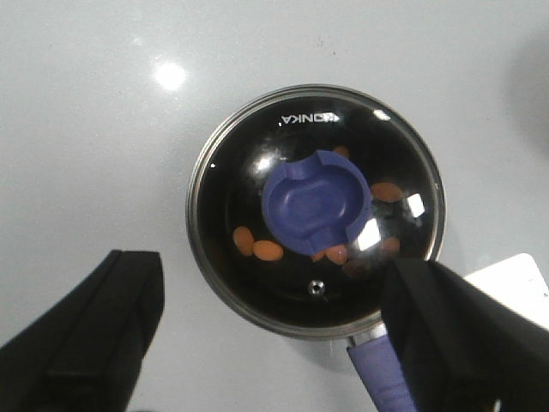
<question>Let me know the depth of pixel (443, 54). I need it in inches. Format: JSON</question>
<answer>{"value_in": 14.9}</answer>
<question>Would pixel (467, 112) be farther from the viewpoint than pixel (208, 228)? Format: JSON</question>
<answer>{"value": true}</answer>
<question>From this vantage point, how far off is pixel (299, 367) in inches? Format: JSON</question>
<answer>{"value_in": 14.0}</answer>
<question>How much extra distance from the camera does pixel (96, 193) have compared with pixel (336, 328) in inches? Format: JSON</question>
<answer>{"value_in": 4.3}</answer>
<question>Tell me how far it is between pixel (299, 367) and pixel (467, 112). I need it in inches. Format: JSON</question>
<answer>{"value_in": 10.3}</answer>
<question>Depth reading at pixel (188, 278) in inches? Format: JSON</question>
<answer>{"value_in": 14.6}</answer>
